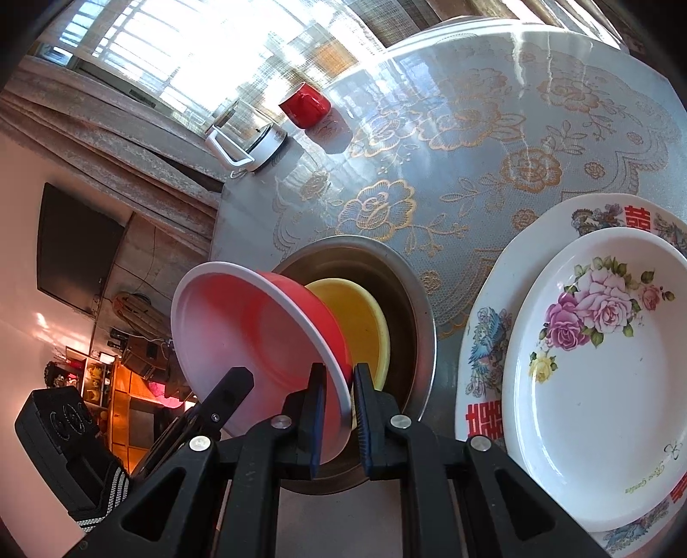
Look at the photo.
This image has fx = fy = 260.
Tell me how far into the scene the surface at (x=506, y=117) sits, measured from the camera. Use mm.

Roughly 184 millimetres from the viewpoint.

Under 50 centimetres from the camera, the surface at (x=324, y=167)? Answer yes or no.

yes

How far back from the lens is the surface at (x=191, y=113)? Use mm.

I'd estimate 714 millimetres.

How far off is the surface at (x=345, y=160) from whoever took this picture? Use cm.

Around 32.6 centimetres.

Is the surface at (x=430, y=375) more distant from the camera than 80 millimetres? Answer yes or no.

yes

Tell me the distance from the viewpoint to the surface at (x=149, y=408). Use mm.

2077 millimetres.

